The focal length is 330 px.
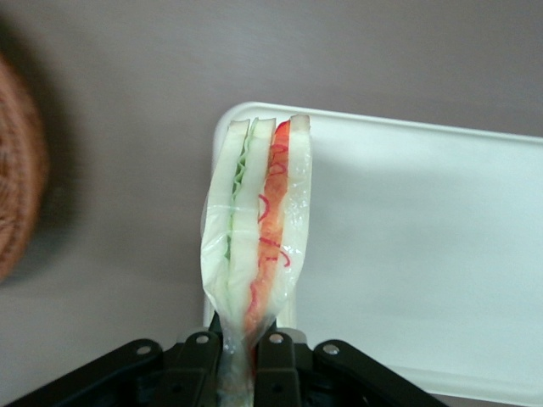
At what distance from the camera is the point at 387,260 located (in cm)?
31.0

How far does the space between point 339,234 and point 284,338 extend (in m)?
0.198

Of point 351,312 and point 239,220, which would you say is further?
point 351,312

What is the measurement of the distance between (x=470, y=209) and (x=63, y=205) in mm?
376

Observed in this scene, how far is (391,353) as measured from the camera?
0.340 meters

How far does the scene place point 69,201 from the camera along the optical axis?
31.0cm

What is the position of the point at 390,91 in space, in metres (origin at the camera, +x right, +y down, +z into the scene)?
(0.095, -0.095, 0.267)

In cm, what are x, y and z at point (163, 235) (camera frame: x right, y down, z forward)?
(-10.6, 2.6, 31.6)

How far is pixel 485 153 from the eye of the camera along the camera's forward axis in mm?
276

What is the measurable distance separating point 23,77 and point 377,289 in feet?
1.212

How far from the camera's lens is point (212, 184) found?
0.145 meters

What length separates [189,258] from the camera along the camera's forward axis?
0.322 m

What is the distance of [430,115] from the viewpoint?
0.270 meters

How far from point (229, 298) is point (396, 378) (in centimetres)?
6.3

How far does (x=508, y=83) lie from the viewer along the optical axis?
0.260 m

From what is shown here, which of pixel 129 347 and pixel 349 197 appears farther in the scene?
pixel 349 197

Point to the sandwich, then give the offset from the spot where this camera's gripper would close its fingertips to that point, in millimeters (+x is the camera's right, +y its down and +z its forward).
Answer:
(257, 233), offset (6, -42, -33)

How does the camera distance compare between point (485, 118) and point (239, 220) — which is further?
point (485, 118)
